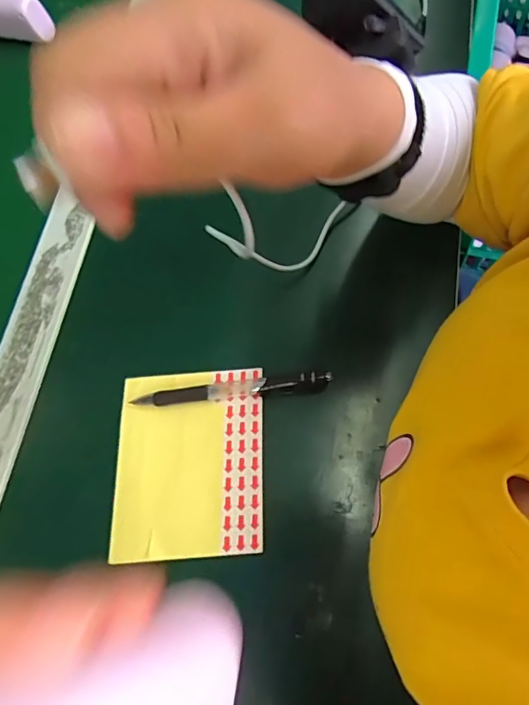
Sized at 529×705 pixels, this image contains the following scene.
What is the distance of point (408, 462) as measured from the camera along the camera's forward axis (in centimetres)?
25.9

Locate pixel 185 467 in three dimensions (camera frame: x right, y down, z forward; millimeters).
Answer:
(-47, 75, 356)

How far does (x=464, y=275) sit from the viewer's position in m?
0.53

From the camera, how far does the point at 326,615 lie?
0.32 metres

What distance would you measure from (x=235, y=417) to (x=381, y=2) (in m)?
0.27

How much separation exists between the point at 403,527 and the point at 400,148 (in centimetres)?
18.4

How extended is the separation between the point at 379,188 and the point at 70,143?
0.15 metres

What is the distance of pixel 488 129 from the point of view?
245 millimetres

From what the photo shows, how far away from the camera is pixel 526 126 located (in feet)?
0.71

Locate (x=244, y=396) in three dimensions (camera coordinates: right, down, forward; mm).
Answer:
(-8, 29, 358)

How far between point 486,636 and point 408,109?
0.22m

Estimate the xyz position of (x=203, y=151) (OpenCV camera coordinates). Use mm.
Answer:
(-14, -52, 124)

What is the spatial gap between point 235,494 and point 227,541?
29 mm

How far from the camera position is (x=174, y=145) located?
12.1 cm

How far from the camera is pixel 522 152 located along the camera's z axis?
217 millimetres

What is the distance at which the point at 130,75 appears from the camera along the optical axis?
0.12 metres

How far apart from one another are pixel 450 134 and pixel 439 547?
20.8cm

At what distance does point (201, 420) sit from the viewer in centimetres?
36.0
